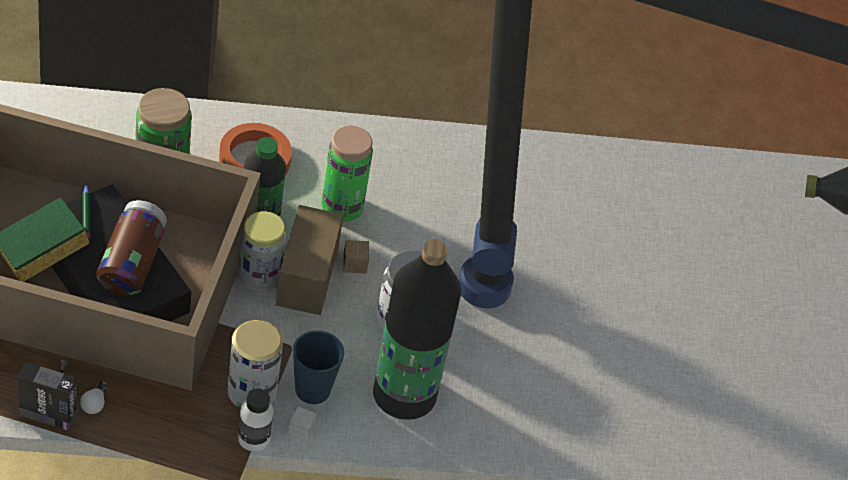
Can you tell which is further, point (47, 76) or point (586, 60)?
point (586, 60)

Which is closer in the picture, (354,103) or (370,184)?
(370,184)

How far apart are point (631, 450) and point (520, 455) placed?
0.507ft

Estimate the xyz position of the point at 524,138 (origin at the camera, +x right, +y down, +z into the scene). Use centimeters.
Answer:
(15.4, -15.5, 302.9)

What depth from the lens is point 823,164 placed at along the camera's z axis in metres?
3.08

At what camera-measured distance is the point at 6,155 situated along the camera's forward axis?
283.4 cm

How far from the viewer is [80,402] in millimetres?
2597

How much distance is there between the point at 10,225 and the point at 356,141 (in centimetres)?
50.1

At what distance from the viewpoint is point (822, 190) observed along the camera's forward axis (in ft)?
8.50

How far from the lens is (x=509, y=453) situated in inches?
104.52

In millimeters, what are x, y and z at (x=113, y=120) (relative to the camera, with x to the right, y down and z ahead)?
(-461, -177, 2944)

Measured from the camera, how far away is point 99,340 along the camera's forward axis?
261.6cm

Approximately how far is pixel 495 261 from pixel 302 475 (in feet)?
3.58

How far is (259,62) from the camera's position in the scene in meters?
4.36

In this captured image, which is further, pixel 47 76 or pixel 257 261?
pixel 47 76

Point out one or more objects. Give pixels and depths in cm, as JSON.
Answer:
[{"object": "jar", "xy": [261, 251], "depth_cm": 270.1}, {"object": "bottle", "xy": [269, 174], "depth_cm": 277.6}]

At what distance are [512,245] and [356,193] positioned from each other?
248mm

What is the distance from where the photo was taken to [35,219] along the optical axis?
2.69 metres
